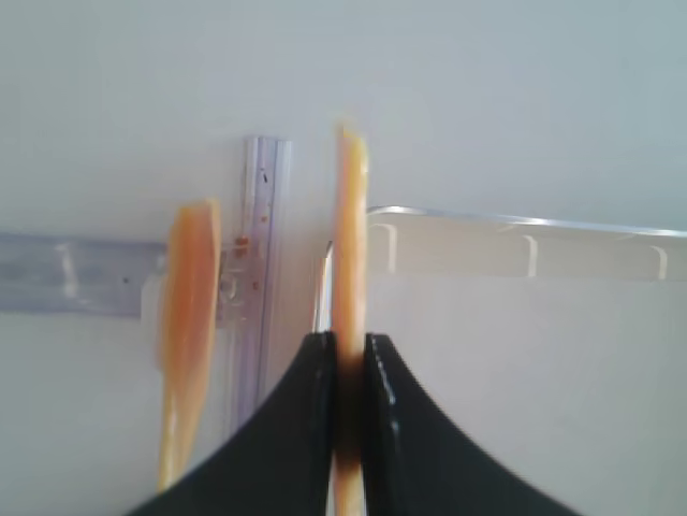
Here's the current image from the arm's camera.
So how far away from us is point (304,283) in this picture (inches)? Maybe 9.7 in.
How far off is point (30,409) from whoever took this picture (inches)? It's roughly 9.5 in from the lens.
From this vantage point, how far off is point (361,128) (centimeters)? About 23.6 cm.
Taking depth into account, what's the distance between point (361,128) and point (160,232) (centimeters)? Close to 10.1 cm.
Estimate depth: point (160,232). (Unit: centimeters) Looks like 23.4 cm.
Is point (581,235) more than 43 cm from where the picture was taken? No
